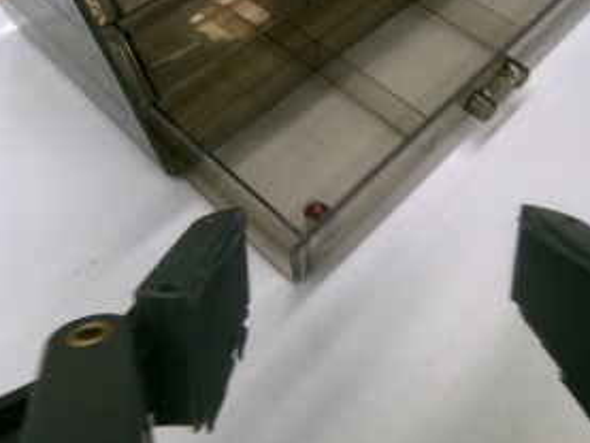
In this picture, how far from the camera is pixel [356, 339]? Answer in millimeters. 154
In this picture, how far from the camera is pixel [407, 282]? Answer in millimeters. 162
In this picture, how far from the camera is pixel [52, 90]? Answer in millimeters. 218
